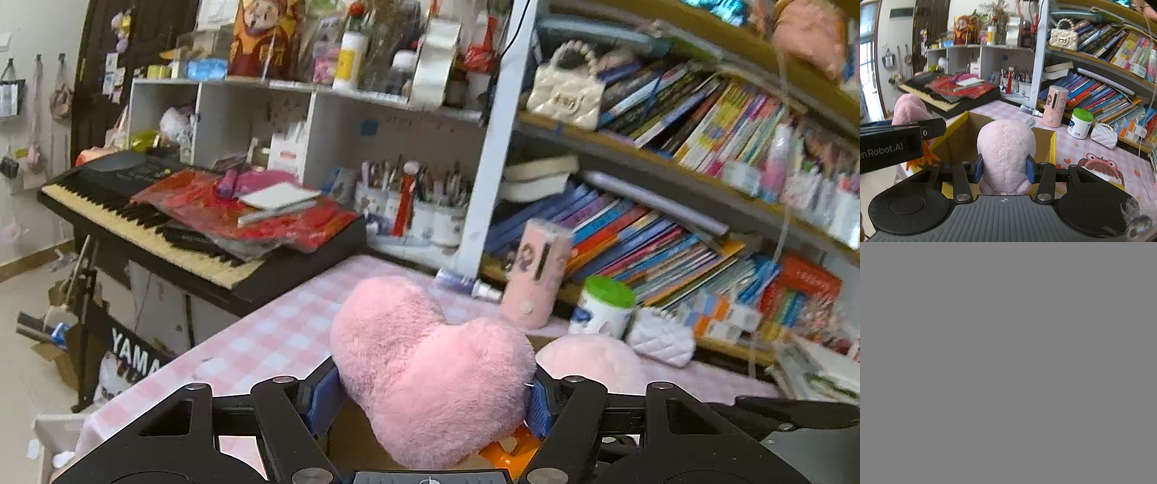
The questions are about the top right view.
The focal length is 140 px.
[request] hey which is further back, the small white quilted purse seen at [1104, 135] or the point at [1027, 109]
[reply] The point at [1027, 109] sits farther back.
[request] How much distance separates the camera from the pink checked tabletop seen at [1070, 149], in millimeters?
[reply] 454 mm or so.
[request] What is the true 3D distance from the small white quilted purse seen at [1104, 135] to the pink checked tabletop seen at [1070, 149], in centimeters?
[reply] Around 18.0 cm.
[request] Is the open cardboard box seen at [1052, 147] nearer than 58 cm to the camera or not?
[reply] Yes
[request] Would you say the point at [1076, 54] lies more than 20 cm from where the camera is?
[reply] Yes
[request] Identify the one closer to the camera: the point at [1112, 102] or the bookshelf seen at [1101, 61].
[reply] The bookshelf seen at [1101, 61].
